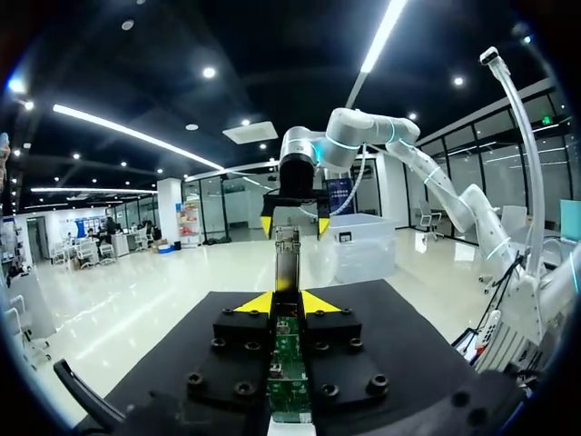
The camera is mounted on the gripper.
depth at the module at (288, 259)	0.4ft
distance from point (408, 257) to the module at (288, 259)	12.1ft
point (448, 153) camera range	10.4ft
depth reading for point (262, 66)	5.8ft
